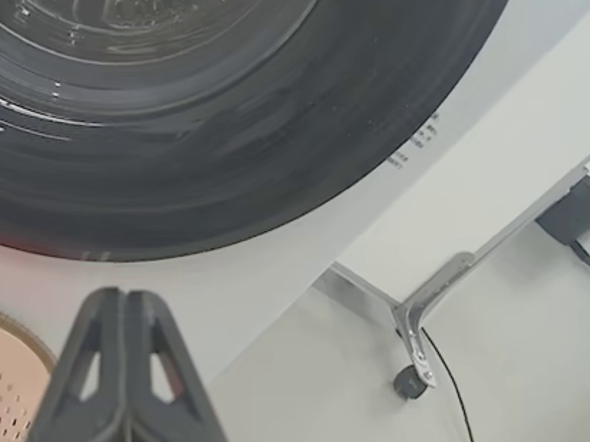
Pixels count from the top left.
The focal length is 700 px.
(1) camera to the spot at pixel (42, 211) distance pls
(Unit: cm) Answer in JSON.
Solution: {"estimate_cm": 45.2}
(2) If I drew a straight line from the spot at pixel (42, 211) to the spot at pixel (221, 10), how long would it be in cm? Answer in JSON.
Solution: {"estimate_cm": 17.7}
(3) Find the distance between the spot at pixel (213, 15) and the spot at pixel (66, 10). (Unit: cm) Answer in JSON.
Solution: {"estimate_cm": 9.7}
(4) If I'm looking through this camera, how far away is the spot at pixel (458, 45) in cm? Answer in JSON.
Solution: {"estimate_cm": 40.8}
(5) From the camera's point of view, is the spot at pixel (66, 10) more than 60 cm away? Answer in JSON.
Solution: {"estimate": false}
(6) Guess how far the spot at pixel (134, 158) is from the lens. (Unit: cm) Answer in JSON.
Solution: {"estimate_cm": 45.3}
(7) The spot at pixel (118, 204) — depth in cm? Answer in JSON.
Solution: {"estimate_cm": 45.7}
